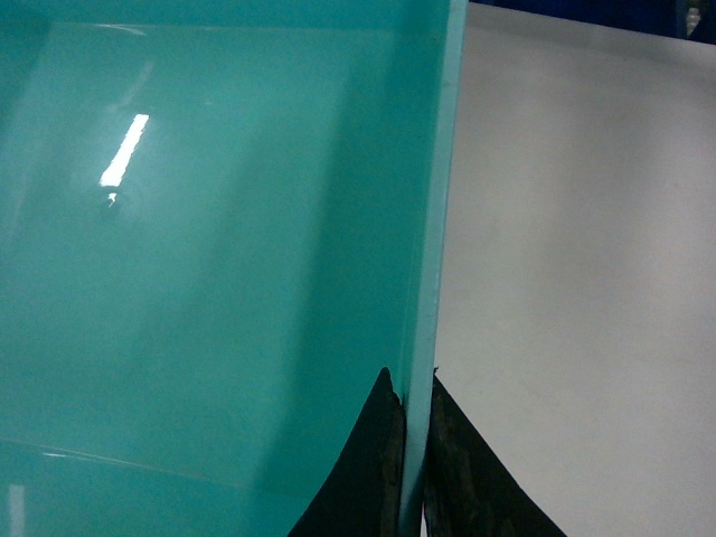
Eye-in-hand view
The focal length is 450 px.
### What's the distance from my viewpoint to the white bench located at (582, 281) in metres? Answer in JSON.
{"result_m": 0.282}

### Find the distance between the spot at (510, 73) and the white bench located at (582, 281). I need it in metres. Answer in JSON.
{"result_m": 0.170}

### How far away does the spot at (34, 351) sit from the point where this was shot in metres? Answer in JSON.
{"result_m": 0.204}

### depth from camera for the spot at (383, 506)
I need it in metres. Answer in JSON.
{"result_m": 0.064}

